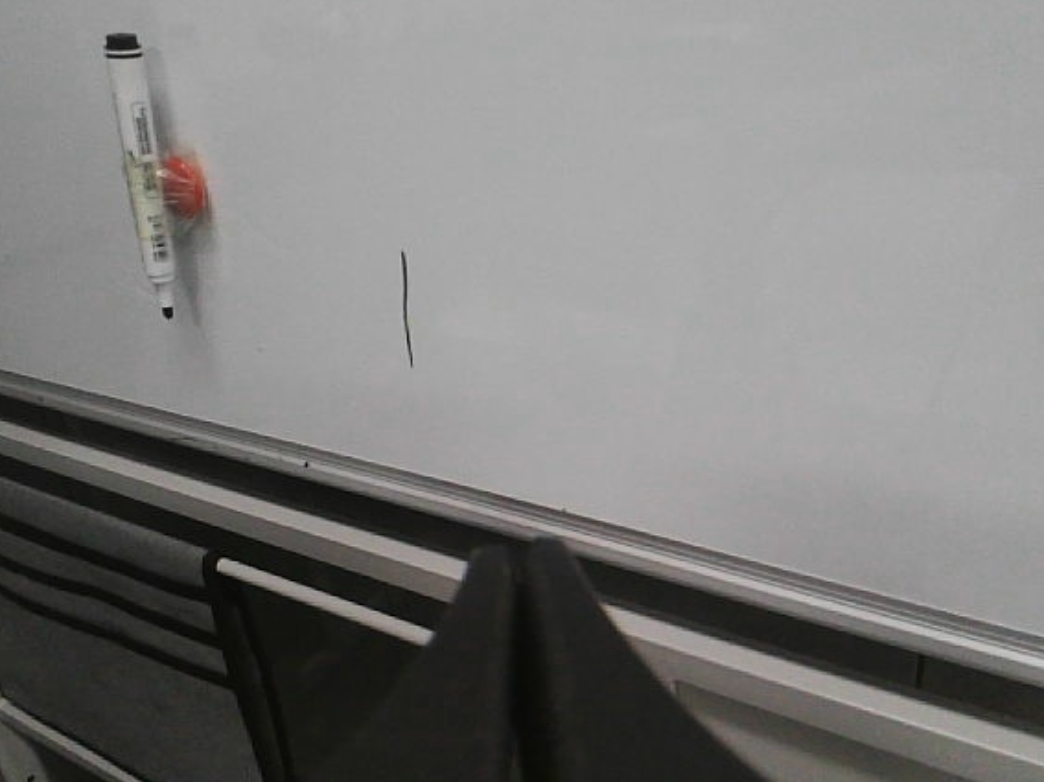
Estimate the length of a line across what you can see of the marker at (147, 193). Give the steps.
Real span ≈ 13.5 cm
Endpoints: (121, 34), (168, 317)
Apparent span = √((168 - 121)² + (317 - 34)²) = 287 px
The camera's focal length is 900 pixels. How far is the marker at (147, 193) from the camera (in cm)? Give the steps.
Depth = focal length × real span / apparent span = 900 × 13.5 / 287 = 42.3 cm
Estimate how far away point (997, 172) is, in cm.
26.6
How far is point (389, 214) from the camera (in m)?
0.38
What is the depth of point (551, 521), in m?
0.41
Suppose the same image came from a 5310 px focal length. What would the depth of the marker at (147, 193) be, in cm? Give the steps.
Depth = focal length × real span / apparent span = 5310 × 13.5 / 287 = 249.8 cm
